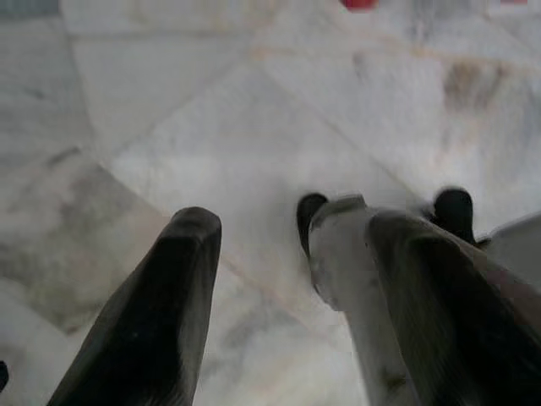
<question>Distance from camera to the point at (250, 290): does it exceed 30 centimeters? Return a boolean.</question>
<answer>True</answer>
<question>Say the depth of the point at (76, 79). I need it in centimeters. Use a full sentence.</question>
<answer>From the lens, the point at (76, 79) is about 61.2 centimeters away.</answer>
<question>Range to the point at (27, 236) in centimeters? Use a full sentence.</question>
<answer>The distance from the camera to the point at (27, 236) comes out to 63.3 centimeters.</answer>
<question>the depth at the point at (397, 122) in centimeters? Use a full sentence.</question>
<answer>In this image, the depth of the point at (397, 122) is roughly 62.0 centimeters.</answer>
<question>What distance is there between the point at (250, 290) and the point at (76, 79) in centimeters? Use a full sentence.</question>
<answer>The distance from the point at (250, 290) to the point at (76, 79) is 49.3 centimeters.</answer>
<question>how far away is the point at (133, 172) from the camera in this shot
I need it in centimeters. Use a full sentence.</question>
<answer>The point at (133, 172) appears at a camera distance of 62.3 centimeters.</answer>
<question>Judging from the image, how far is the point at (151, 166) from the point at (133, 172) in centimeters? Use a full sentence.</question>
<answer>The point at (151, 166) and the point at (133, 172) sit about 3.5 centimeters from each other.</answer>
